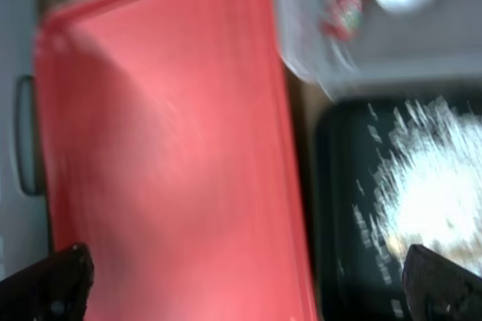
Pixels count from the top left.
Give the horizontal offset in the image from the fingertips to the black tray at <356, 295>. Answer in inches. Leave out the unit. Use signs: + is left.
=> -3.6
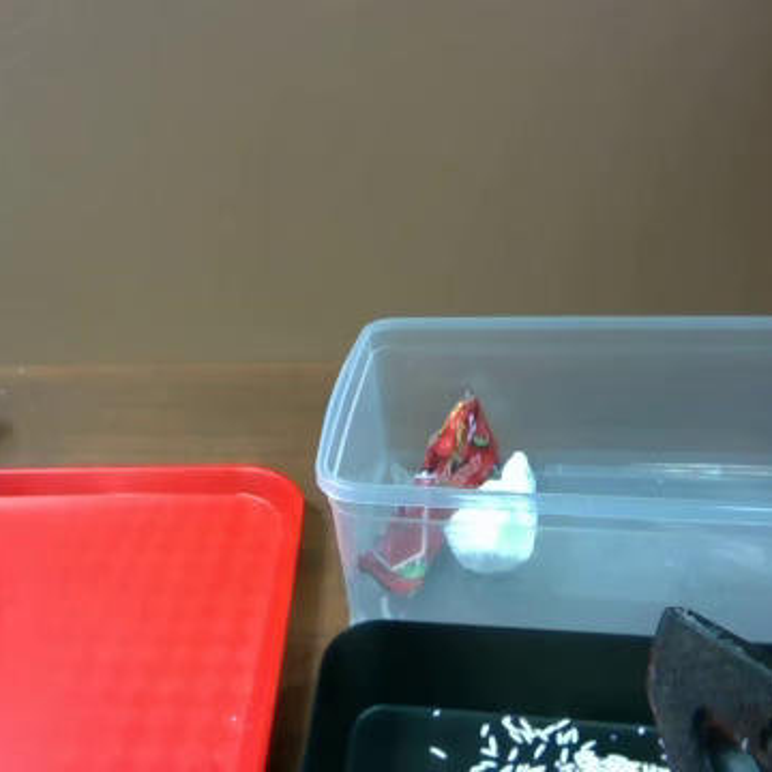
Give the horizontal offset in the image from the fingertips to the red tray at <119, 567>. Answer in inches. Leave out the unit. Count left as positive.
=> +4.4
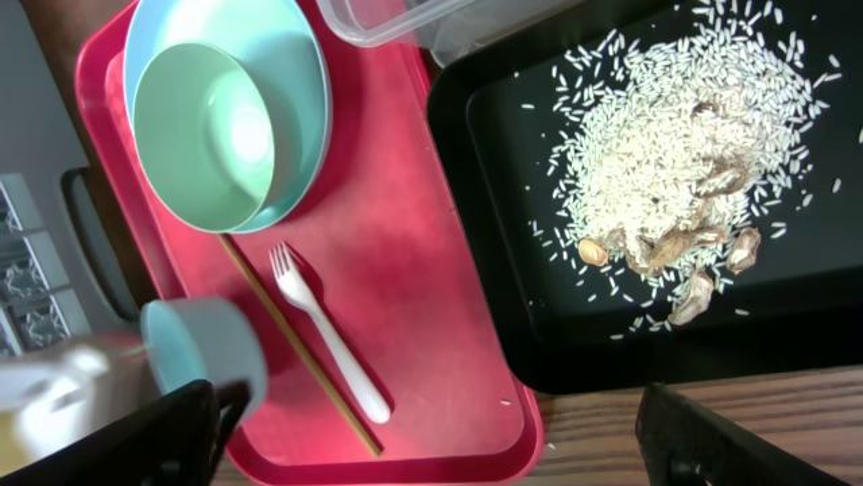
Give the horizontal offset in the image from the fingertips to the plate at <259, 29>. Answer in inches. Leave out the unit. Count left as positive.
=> +4.5
